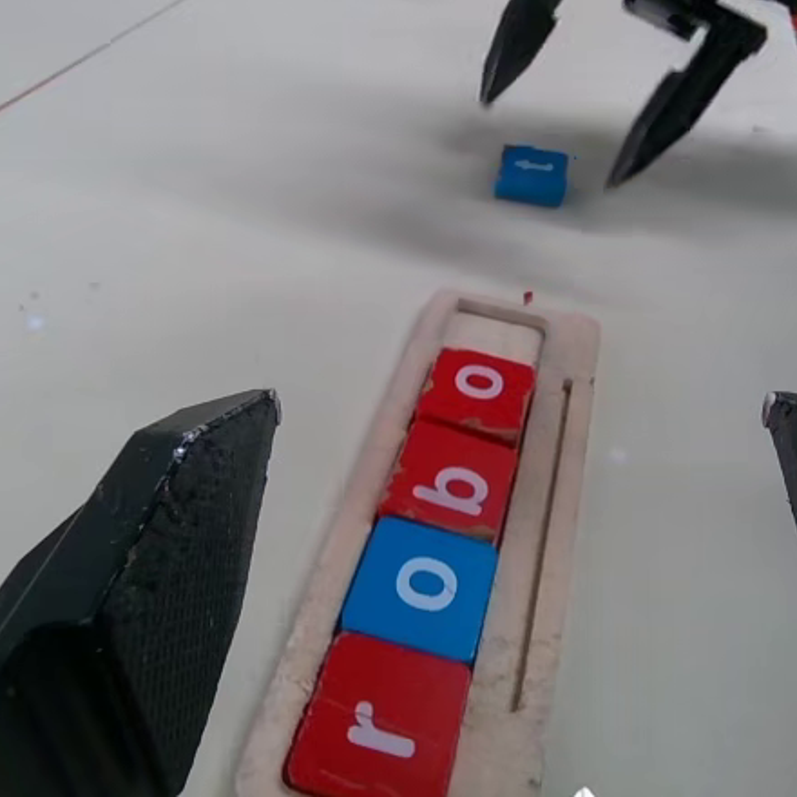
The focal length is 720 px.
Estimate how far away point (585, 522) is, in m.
0.195
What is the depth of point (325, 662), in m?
0.150
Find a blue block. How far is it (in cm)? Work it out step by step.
Position in the image: (419, 593)
Edges: (359, 570), (487, 606)
Apparent span = √((487 - 359)² + (606 - 570)²) = 133 px
Physical span ≈ 3.1 cm
Distance = focal length × physical span / apparent span = 720 × 3.1 / 133 = 16.8 cm
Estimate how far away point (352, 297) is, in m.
0.249
